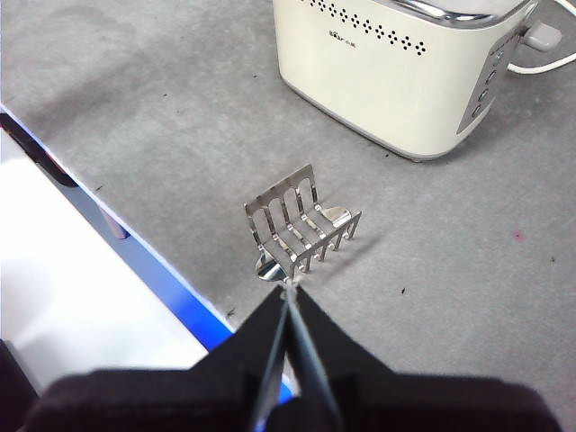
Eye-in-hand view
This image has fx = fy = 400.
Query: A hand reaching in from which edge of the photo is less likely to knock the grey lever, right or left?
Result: Left
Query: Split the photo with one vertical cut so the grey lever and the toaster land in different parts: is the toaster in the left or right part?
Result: Left
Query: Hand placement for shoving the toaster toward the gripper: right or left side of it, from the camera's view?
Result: Right
